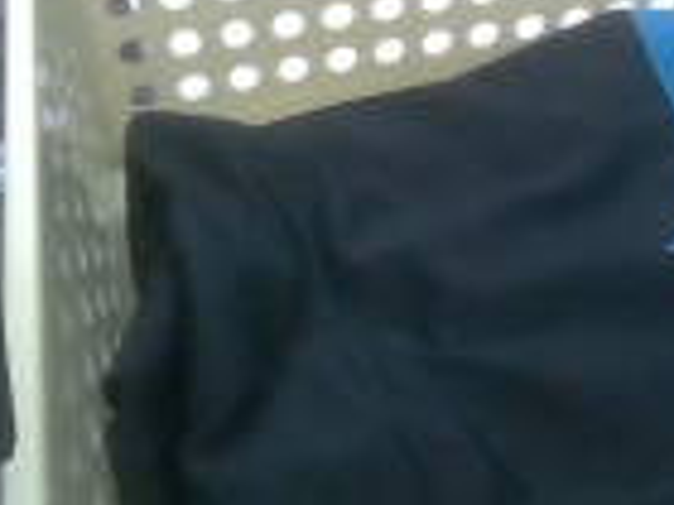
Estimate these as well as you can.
In this picture, how far from the camera is the black garment at [507, 324], in centimetres? -> 23.4
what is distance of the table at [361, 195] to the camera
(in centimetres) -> not in the image
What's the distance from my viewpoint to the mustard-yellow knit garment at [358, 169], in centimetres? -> not found
Please tell me the depth of the spot at pixel [69, 382] as seen from the camera. (in centimetres) -> 18.3
Need the farther of the spot at pixel [113, 31] and the spot at pixel [69, 185] from the camera. -> spot at pixel [113, 31]
